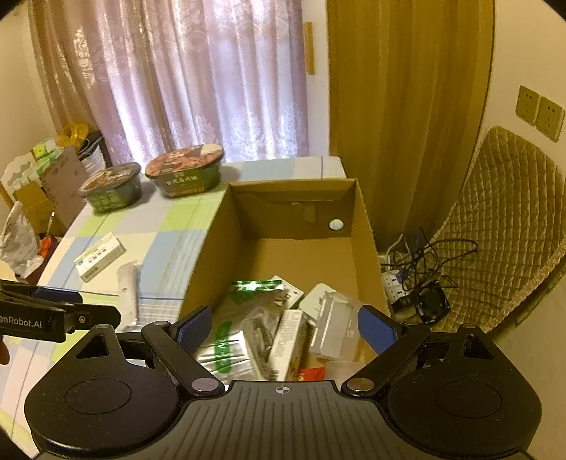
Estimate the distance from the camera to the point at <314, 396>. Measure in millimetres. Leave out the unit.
54
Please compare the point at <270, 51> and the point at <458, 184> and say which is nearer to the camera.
point at <458, 184>
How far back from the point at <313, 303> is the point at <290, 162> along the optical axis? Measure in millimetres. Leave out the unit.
349
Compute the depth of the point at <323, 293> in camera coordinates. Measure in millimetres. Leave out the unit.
382
